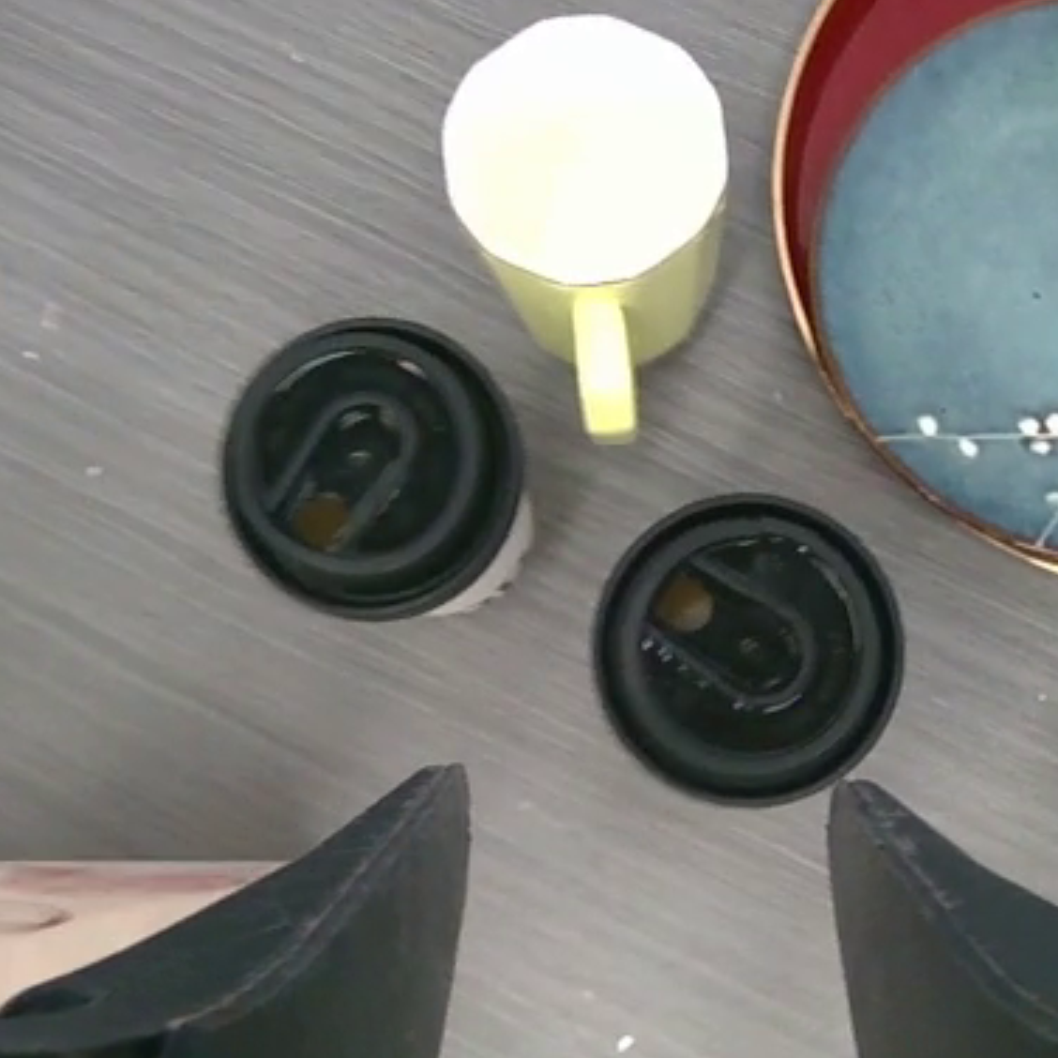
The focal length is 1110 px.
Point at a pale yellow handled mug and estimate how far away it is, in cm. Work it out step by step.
Location: (586, 133)
Opposite edges: (499, 281), (723, 145)
Size in the image = √((723 - 499)² + (281 - 145)²) = 262 px
Actual size ≈ 7.6 cm
Depth = focal length × actual size / size in the image = 1110 × 7.6 / 262 = 32.2 cm
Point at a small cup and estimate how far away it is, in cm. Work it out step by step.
Location: (372, 465)
Opposite edges: (350, 321), (396, 618)
Size in the image = √((396 - 350)² + (618 - 321)²) = 301 px
Actual size ≈ 8.7 cm
Depth = focal length × actual size / size in the image = 1110 × 8.7 / 301 = 32.1 cm
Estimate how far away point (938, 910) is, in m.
0.09
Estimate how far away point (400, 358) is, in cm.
30.8
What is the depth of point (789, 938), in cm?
41.3
